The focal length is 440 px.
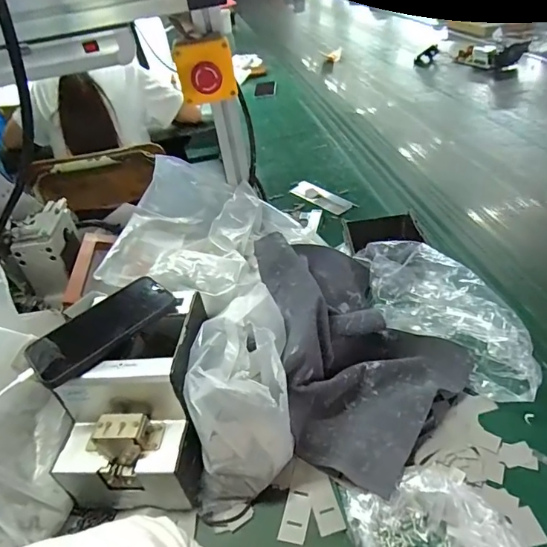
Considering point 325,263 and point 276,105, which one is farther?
point 276,105

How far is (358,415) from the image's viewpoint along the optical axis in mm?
500

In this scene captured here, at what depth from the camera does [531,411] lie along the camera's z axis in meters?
0.489

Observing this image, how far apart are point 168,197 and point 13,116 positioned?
1037mm

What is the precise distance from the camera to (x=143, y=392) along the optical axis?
44.5cm

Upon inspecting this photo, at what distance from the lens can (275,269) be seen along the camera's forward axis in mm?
551

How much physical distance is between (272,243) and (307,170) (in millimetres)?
542

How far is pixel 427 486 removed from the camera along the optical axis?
40.6 cm

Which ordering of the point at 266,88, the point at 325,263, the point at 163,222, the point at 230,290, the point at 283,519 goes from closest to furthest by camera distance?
the point at 283,519 → the point at 230,290 → the point at 325,263 → the point at 163,222 → the point at 266,88

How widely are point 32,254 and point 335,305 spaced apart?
1.307 feet

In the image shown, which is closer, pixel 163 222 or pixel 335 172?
pixel 163 222

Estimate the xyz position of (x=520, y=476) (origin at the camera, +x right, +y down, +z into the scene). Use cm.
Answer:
(24.7, 20.2, 43.9)

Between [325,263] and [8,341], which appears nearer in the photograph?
[8,341]

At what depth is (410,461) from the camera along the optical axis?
1.481 feet

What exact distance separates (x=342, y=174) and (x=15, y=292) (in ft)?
2.334

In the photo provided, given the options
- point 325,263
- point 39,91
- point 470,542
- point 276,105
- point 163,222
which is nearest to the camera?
point 470,542

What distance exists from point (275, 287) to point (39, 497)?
1.079ft

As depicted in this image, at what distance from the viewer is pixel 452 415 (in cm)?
49.9

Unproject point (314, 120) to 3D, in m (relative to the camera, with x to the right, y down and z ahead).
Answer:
(0.124, -0.471, 1.352)

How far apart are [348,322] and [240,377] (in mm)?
164

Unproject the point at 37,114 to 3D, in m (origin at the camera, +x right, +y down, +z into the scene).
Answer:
(-0.639, -0.430, 1.192)

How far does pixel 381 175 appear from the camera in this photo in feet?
3.283

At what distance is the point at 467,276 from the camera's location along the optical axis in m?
0.580
